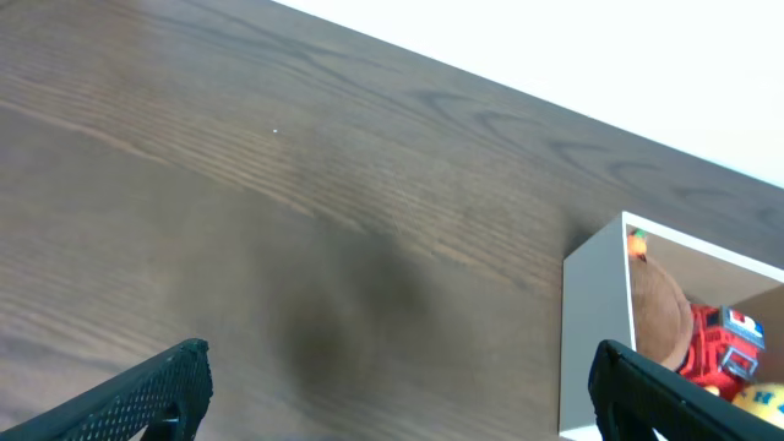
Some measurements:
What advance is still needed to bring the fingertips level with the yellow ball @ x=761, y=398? About 0.150 metres
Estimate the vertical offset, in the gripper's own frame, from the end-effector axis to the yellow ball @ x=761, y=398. 0.193 metres down
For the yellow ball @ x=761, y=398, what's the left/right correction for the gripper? 0.292 metres right
